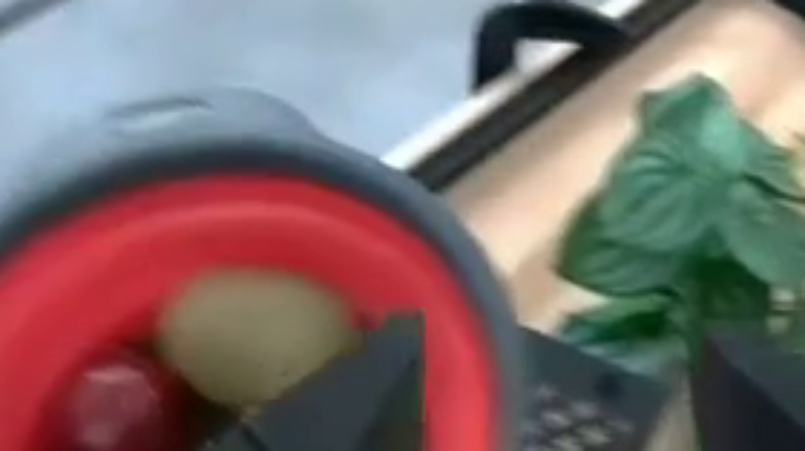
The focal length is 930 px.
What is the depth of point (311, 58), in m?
1.772
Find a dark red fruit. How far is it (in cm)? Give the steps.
Pixel: (122, 415)
Edges: (56, 417), (191, 417)
Apparent size = 191 - 56 = 135 px
Real size ≈ 4.3 cm
Distance = focal length · real size / apparent size = 930 · 4.3 / 135 = 29.6 cm
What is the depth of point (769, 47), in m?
0.651
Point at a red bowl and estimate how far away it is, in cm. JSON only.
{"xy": [58, 288], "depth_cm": 32.2}
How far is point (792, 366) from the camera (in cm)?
9.1
